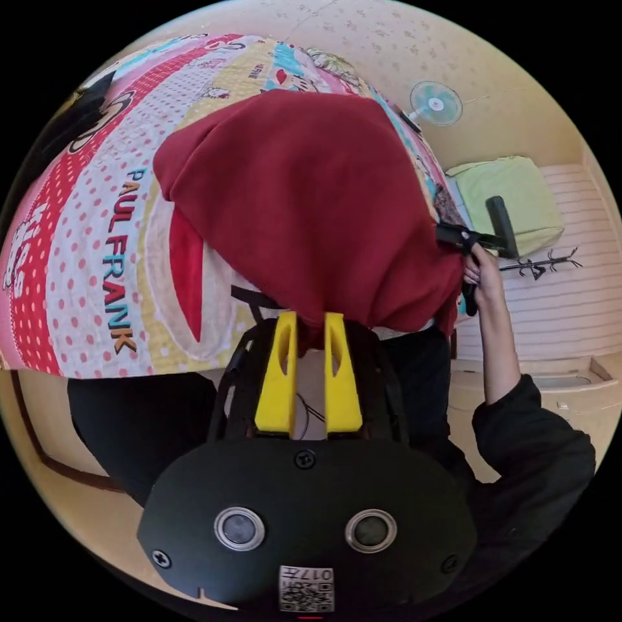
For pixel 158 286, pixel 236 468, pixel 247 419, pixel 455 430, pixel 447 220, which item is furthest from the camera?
pixel 455 430

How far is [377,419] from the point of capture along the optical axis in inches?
2.46

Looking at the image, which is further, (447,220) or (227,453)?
(447,220)

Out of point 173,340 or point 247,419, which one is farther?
point 173,340

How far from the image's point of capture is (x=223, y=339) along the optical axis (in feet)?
0.547

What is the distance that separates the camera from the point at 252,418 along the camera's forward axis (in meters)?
0.062

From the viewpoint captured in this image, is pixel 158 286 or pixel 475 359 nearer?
pixel 158 286

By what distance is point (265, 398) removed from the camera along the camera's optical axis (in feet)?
0.229

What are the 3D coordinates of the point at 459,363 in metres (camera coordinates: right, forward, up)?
(2.299, 2.258, -0.718)

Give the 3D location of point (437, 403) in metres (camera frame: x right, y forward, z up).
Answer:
(0.351, 0.409, -0.241)

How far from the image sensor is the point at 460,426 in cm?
81.4

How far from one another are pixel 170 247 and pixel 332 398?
0.184 metres

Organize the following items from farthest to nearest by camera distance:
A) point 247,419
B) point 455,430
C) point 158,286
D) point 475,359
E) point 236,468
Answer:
point 475,359 → point 455,430 → point 158,286 → point 247,419 → point 236,468

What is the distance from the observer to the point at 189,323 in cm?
14.7

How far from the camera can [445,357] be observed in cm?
48.0

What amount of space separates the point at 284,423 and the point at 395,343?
54.7 cm

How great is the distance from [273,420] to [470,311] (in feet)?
2.821

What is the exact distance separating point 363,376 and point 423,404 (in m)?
0.485

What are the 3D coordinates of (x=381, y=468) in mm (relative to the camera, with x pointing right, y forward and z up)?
(21, 42, -46)

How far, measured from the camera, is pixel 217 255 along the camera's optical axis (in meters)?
0.159

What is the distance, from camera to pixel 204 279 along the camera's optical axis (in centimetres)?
15.2

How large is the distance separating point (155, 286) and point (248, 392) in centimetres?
14.0
